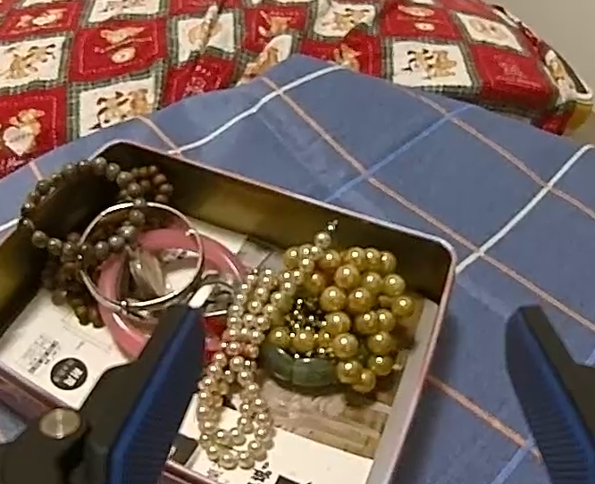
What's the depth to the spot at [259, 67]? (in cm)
44.9 centimetres
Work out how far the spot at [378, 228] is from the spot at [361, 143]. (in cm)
12.3 centimetres
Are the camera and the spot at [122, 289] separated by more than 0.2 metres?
yes
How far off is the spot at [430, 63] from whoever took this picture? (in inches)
19.4 inches
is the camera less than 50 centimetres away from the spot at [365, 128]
yes
